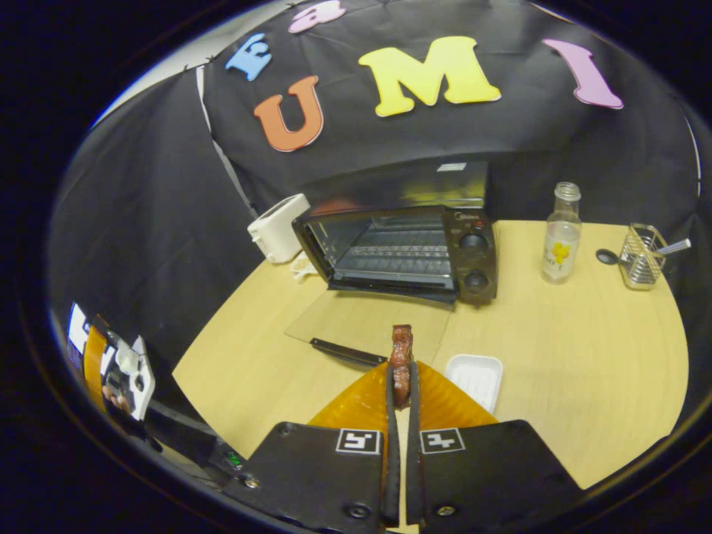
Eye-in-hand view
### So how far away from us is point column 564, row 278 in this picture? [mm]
302

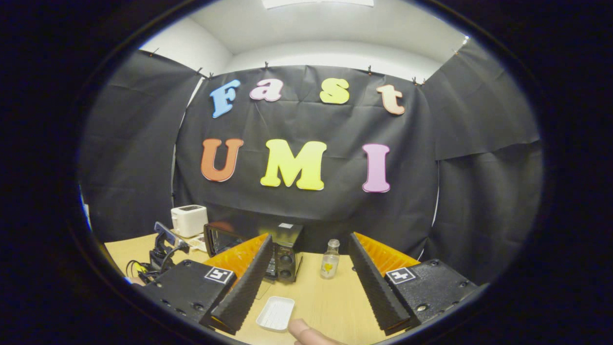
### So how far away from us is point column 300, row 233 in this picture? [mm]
539

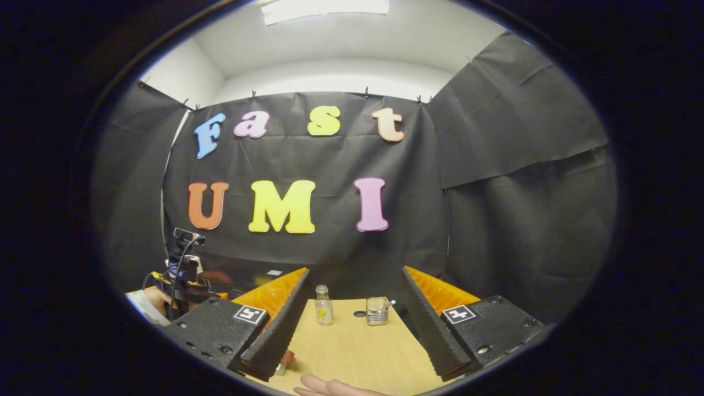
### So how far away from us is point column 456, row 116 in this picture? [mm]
793

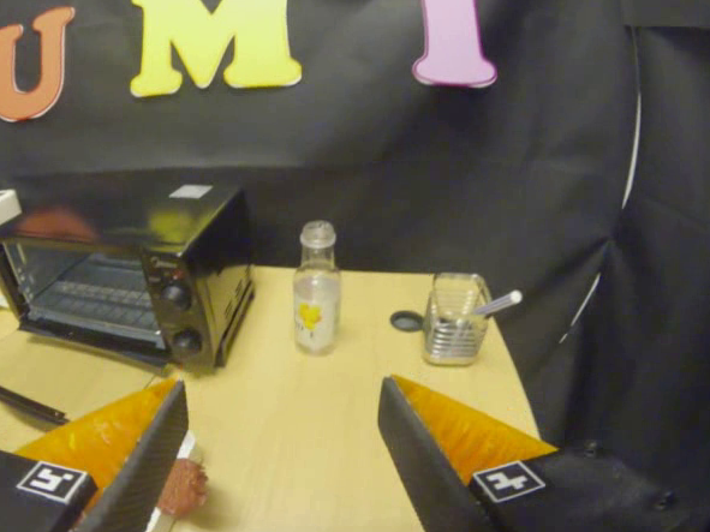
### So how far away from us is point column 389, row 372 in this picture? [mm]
496

